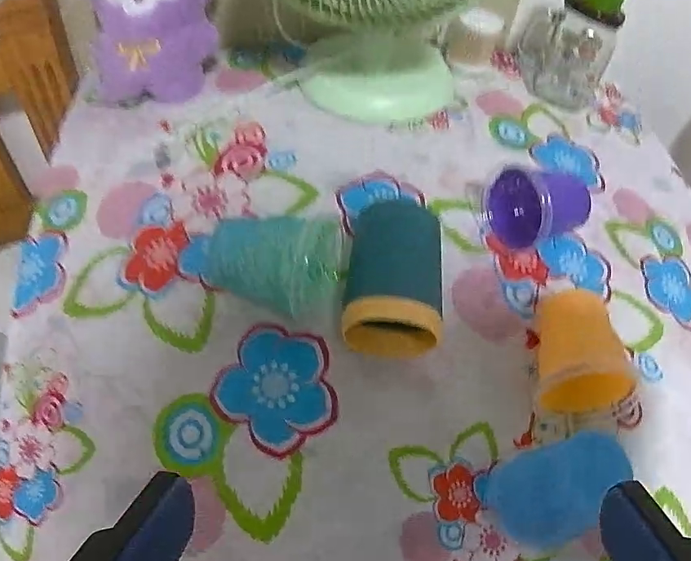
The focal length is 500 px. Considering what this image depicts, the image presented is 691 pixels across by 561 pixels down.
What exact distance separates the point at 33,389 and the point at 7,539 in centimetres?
11.3

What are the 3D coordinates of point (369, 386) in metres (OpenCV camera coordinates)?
(0.016, 0.072, 0.337)

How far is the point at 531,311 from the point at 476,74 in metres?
0.338

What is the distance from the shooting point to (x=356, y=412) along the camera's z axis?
326 mm

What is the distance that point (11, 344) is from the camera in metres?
0.336

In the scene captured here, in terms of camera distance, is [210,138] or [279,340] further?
[210,138]

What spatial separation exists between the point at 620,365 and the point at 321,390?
199mm

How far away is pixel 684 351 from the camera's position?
367mm

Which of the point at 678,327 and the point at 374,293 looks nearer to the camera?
the point at 374,293

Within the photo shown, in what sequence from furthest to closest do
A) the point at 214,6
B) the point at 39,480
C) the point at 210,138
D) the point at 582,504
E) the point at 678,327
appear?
the point at 214,6 → the point at 210,138 → the point at 678,327 → the point at 39,480 → the point at 582,504

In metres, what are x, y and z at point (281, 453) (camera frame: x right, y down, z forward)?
(-0.043, 0.111, 0.308)

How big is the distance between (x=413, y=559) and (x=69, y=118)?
1.800 feet

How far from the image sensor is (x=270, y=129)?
0.479 metres

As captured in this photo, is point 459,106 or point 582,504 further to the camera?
point 459,106

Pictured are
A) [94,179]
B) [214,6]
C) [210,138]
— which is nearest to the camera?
[94,179]

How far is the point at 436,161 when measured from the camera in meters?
0.468

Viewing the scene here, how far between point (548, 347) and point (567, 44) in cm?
37.1

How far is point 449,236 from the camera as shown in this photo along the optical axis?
416 mm

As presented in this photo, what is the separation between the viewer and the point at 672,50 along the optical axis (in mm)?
626

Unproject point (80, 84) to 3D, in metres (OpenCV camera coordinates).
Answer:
(-0.330, -0.248, 0.525)

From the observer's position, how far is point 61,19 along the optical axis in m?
0.466

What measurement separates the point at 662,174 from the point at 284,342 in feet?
1.567

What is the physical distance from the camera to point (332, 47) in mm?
531
